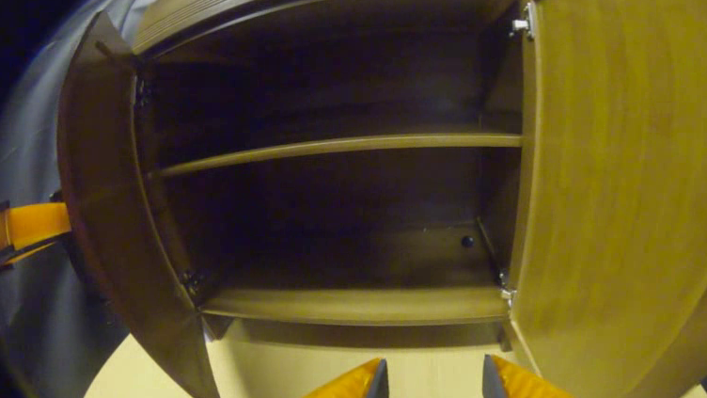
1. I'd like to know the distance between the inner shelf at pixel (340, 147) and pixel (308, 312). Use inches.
11.7 inches
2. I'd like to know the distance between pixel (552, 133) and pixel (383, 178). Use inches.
18.4 inches
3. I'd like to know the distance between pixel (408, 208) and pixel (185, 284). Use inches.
19.9 inches
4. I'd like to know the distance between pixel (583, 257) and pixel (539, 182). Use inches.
4.2 inches
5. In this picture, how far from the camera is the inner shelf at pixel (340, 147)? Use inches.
12.3 inches
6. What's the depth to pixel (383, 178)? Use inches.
26.3 inches
